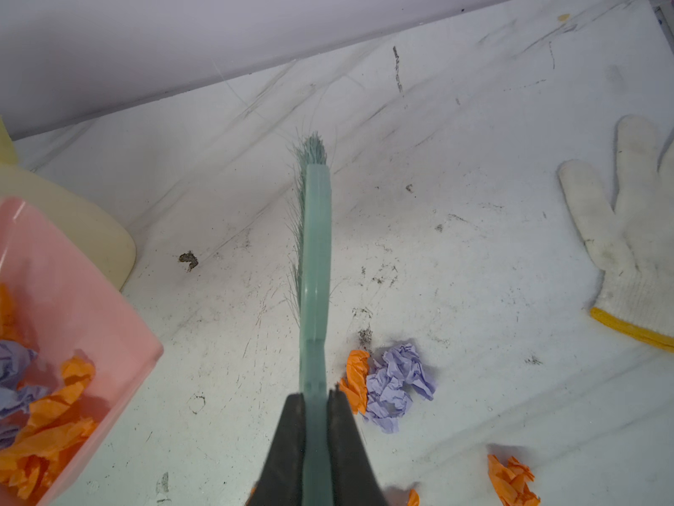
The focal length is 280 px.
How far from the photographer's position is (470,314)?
30.5 centimetres

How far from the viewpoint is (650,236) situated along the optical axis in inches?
11.32

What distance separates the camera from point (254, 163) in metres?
0.392

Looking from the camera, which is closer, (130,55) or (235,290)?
(235,290)

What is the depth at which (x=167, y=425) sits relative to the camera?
33.1 cm

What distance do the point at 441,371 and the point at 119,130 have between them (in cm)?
59.3

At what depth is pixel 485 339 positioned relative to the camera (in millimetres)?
298

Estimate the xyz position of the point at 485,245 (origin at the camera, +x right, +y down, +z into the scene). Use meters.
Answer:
(0.156, -0.008, 0.317)

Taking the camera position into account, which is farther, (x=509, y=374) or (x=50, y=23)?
(x=50, y=23)

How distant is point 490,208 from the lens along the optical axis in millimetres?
324

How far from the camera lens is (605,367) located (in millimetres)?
277

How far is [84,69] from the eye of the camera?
0.420 meters

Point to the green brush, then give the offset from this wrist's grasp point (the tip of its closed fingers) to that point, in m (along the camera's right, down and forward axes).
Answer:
(314,264), offset (0.000, -0.044, 0.010)

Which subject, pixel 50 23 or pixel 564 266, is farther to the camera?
pixel 50 23

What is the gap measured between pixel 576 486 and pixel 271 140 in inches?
18.30

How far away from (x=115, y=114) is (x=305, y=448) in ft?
2.014

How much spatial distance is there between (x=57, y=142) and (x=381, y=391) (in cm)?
67.2

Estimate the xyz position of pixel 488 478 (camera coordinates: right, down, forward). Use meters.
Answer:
(0.134, 0.190, 0.274)
